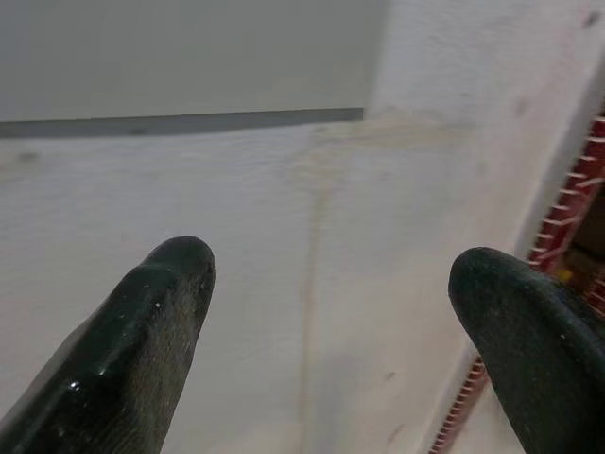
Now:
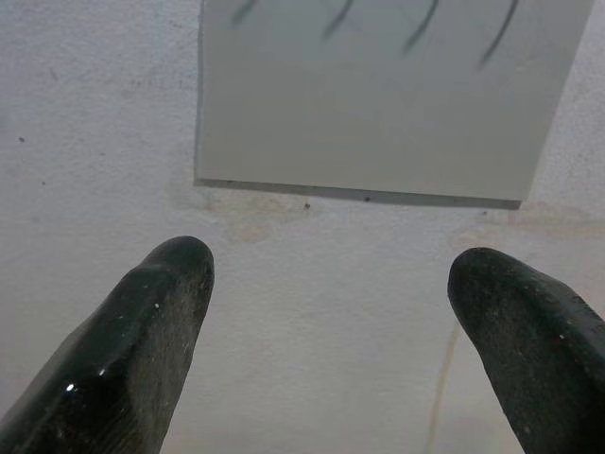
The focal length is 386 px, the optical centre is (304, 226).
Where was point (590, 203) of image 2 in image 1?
[445, 102]
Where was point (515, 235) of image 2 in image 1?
[363, 153]
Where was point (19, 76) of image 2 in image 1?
out of view
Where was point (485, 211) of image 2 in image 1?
[320, 127]
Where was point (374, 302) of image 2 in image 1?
hidden
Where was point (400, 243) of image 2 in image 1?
[209, 188]
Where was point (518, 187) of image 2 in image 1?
[358, 89]
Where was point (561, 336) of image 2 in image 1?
on the gripper
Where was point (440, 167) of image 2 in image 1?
[243, 70]
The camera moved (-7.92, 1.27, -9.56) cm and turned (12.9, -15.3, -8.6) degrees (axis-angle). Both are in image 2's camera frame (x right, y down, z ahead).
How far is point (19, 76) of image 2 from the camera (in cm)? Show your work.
Match in image 1: out of view, so can't triangulate
Depth ≈ 25.1 cm
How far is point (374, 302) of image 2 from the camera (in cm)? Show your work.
Match in image 1: hidden, so can't triangulate
Depth ≈ 36.2 cm
